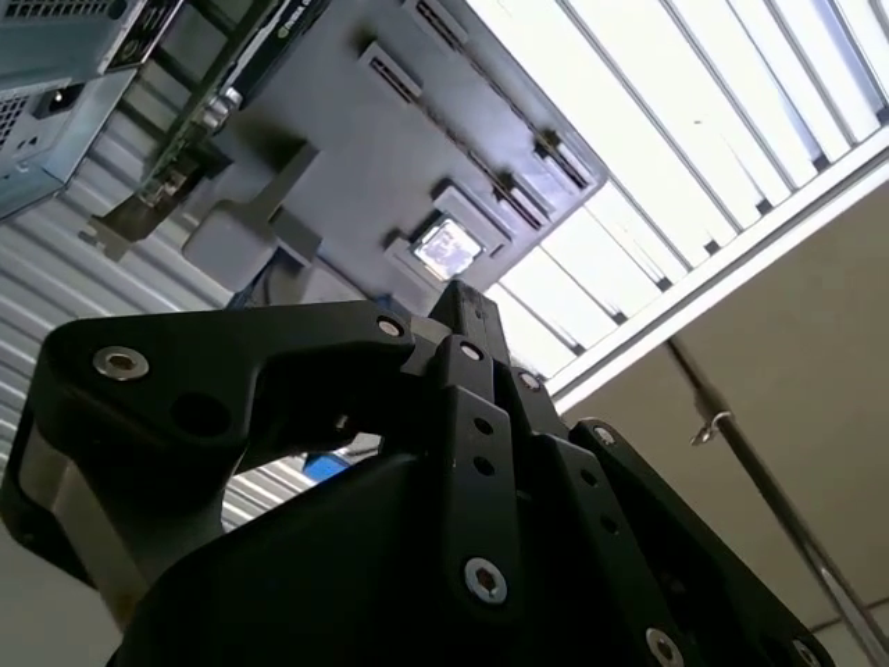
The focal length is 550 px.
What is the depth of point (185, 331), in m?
0.082
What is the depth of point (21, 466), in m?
0.074
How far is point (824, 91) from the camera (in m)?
0.324
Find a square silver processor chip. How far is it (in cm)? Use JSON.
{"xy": [446, 249], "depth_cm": 35.5}
